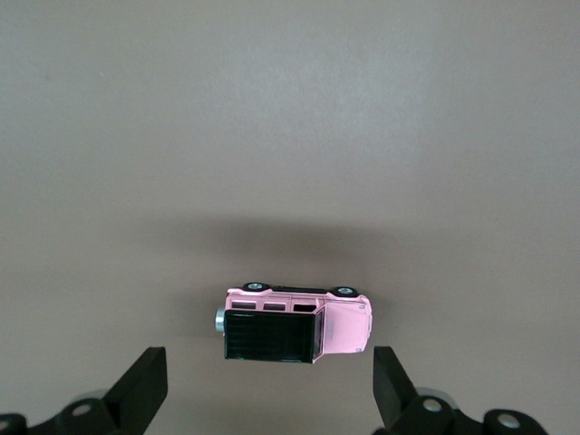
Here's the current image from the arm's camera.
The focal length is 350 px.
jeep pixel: (337,318)
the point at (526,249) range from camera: 304 mm
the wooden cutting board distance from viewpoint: not in this picture
